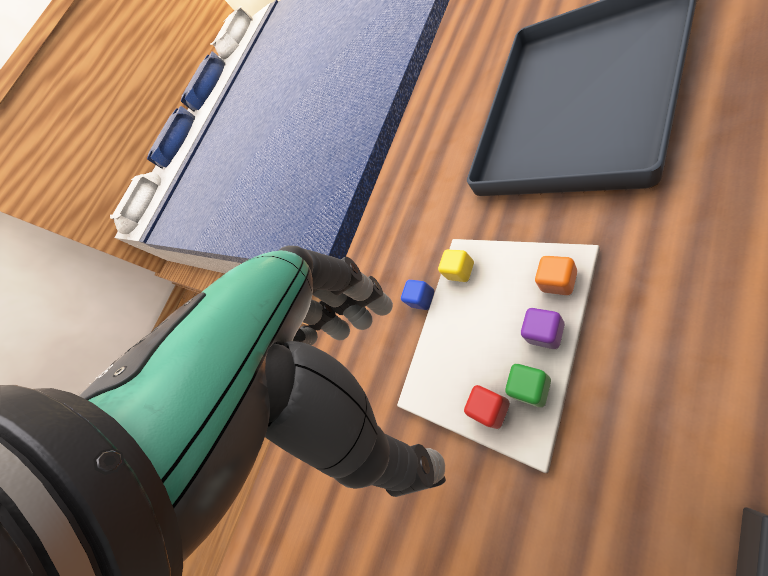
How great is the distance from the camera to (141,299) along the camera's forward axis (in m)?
2.50

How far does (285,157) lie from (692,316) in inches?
46.91

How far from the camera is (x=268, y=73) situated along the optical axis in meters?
1.66

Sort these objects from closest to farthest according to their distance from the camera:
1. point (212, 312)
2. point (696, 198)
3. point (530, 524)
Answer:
point (212, 312)
point (530, 524)
point (696, 198)

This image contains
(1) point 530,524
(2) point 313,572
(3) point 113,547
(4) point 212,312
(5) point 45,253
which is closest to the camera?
(3) point 113,547

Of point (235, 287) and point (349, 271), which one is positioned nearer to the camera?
point (235, 287)

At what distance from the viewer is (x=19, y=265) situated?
2.02 meters

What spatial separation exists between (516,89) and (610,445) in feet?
1.37

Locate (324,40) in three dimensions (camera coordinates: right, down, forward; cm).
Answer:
(-24.4, -101.4, 140.3)

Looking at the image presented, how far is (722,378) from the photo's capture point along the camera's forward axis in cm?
23.6

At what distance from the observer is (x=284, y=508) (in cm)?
40.3

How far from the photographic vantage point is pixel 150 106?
2.16m

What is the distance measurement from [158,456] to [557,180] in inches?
14.70

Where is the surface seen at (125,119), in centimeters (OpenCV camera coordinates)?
(-156.8, -102.2, 207.7)

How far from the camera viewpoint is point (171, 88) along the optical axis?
2234mm

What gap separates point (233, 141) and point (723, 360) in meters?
1.77

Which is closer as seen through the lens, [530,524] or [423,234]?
[530,524]

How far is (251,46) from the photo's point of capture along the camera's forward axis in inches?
78.68

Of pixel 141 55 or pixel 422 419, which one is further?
pixel 141 55

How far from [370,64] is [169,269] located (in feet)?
6.15

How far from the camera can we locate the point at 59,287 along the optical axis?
2158 mm

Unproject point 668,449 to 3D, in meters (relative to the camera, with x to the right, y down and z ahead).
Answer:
(0.197, 0.112, 0.238)

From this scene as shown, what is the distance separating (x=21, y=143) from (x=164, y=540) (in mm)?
2635
